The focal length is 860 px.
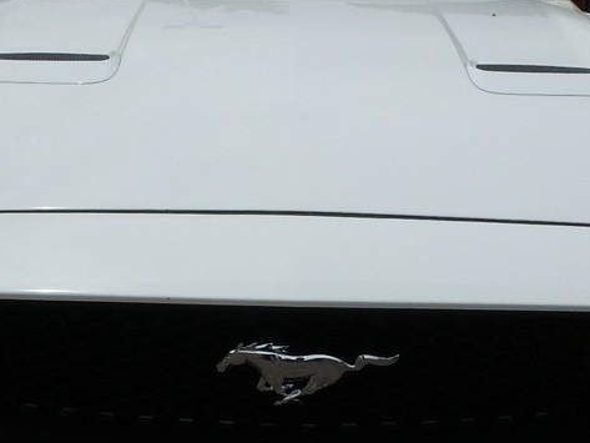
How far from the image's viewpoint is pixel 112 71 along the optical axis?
1.45 m

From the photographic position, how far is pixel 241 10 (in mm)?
1818

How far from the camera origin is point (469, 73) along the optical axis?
150 cm

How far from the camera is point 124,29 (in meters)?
1.66

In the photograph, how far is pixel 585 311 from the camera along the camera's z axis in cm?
106

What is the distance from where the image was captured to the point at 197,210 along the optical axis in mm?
1115
